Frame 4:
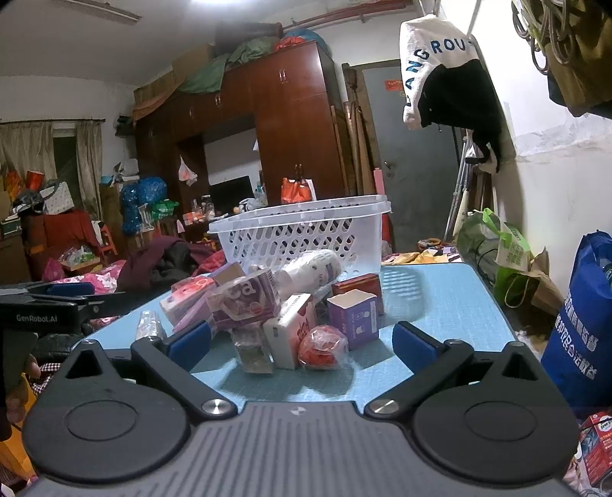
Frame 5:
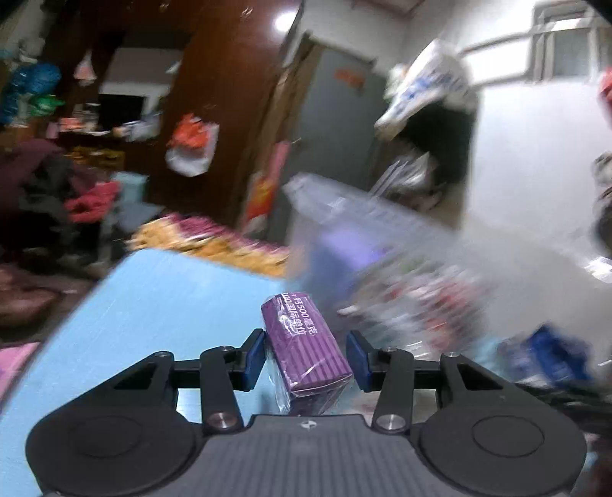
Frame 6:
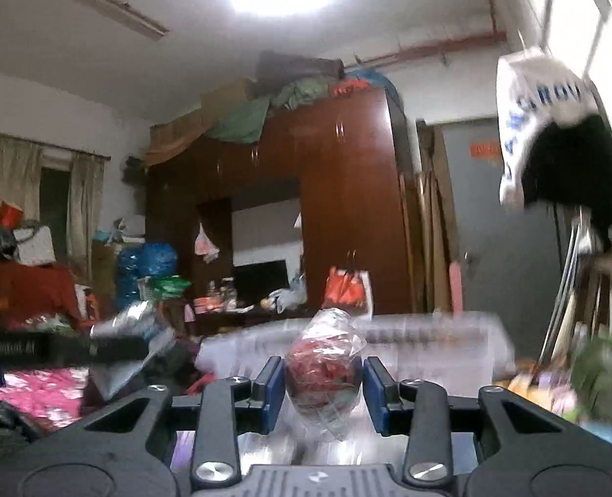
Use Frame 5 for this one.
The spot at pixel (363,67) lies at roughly 6.9 ft from the camera.
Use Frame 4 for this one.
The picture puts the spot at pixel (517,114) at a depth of 2.5 ft.
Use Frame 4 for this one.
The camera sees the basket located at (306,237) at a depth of 1.3 ft.
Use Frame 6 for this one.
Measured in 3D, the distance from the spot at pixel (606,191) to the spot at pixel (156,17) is 10.8 ft.
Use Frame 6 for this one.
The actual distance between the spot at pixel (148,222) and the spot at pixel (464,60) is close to 11.3 ft.
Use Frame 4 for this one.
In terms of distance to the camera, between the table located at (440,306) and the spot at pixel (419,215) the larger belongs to the spot at pixel (419,215).
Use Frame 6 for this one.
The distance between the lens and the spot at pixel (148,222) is 11.9 ft.
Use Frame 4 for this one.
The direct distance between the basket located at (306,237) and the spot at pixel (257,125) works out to 8.3 ft.
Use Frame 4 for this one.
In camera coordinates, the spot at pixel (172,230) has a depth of 10.1 ft.
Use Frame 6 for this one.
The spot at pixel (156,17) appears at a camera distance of 8.1 ft.
